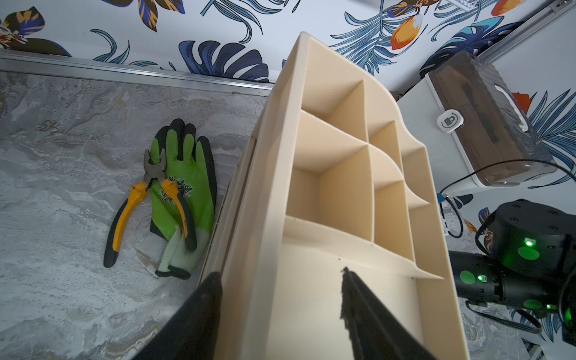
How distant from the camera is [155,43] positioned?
0.38 metres

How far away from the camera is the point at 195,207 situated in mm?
315

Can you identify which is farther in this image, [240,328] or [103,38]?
[103,38]

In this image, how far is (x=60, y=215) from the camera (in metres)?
0.26

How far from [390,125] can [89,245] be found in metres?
0.38

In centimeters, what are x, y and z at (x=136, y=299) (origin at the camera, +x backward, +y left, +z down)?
(-26.1, 19.0, 15.7)

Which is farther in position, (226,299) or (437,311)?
(437,311)

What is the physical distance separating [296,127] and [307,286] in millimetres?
88

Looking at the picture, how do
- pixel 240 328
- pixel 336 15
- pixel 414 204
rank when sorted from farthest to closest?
pixel 336 15, pixel 414 204, pixel 240 328

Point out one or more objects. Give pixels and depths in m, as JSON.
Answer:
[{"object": "green glove", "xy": [184, 187], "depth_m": 0.320}]

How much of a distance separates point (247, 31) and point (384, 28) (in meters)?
0.32

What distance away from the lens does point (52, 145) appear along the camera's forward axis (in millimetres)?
281

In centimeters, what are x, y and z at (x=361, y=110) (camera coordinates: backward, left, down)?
(-13.8, -5.4, -3.9)

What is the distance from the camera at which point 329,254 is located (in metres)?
0.13

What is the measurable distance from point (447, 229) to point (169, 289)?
2.261 ft

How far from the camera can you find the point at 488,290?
0.835 ft

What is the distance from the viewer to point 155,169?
0.31m

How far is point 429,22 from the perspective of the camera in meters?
0.48
